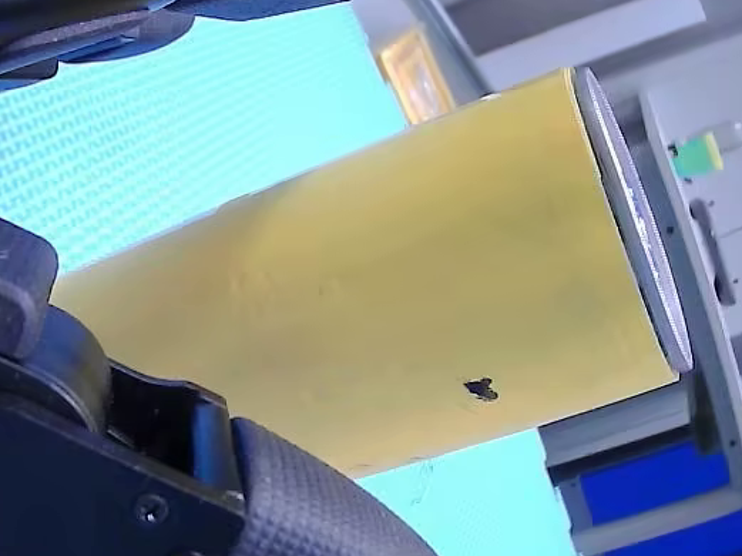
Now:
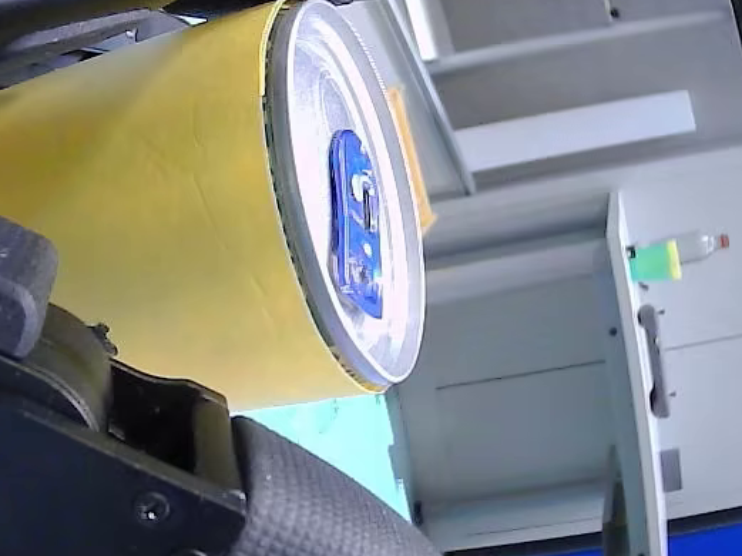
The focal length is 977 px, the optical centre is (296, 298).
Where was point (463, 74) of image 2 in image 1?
[475, 1]
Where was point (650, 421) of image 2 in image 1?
[718, 310]
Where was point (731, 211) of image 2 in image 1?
out of view
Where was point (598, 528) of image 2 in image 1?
[686, 420]
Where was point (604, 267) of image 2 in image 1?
[652, 168]
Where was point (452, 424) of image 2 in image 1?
hidden
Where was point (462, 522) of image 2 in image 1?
[552, 438]
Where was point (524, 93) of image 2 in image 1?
[537, 10]
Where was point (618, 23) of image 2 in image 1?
out of view
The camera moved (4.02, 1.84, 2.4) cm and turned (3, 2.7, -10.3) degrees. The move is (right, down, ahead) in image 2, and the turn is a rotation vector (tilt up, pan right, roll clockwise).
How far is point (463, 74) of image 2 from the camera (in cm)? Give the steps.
Same point in image 1: (475, 1)
Lens distortion: too large to triangulate
Depth ~ 249.5 cm
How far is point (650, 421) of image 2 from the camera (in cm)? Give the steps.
Same point in image 1: (718, 310)
Lens distortion: too large to triangulate
Depth ~ 162.9 cm
